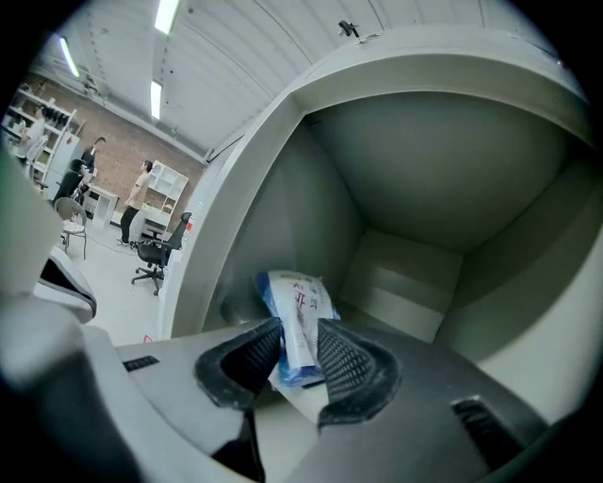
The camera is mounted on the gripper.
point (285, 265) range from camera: 19.7 cm
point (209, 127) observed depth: 205.2 cm
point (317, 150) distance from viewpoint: 17.2 cm
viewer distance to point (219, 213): 8.9 cm
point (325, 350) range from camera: 9.0 cm
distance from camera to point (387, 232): 36.5 cm
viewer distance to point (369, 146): 13.4 cm
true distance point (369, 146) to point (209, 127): 349.8 cm
